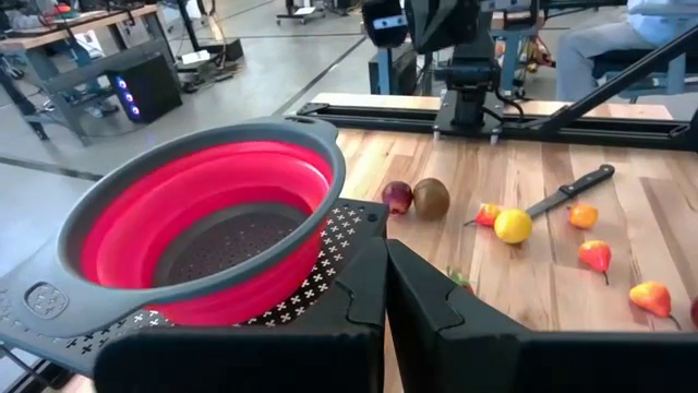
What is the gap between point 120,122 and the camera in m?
3.29

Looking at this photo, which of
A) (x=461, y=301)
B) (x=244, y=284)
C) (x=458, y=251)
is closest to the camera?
(x=461, y=301)

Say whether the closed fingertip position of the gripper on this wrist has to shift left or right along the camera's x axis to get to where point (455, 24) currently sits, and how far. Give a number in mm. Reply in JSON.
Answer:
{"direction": "right", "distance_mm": 97}

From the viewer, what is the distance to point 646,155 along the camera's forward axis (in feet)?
1.94

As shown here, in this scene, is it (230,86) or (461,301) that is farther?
(230,86)

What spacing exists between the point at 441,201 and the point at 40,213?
8.953 ft

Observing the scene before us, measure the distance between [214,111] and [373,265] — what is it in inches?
139.72

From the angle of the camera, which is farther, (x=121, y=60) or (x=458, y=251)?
(x=121, y=60)

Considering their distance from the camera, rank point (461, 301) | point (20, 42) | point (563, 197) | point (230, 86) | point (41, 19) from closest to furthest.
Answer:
point (461, 301)
point (563, 197)
point (20, 42)
point (41, 19)
point (230, 86)

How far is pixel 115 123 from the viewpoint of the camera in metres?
3.28

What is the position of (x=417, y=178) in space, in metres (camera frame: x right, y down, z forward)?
(0.115, -0.038, 0.614)

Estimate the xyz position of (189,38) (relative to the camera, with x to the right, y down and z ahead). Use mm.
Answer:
(-2119, -2111, 4582)

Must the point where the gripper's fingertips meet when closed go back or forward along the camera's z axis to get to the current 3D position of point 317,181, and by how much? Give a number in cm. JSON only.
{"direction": "forward", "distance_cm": 19.0}

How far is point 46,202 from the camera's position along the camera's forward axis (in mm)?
2332

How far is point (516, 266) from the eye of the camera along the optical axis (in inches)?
17.27

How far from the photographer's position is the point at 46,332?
0.17 m

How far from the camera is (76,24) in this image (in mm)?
2785

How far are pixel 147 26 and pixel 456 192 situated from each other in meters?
4.18

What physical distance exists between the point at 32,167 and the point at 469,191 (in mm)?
3508

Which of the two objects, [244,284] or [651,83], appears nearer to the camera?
[244,284]

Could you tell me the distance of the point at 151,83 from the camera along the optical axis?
3.25 metres

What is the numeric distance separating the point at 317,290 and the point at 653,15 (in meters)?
2.10

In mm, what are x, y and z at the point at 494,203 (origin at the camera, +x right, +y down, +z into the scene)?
(219, 5, 538)

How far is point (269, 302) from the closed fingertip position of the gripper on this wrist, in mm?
164

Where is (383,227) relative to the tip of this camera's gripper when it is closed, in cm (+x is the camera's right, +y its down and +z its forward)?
(2.0, 0.6, 22.1)

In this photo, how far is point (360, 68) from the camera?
3859mm

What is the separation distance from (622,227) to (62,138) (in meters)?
4.03
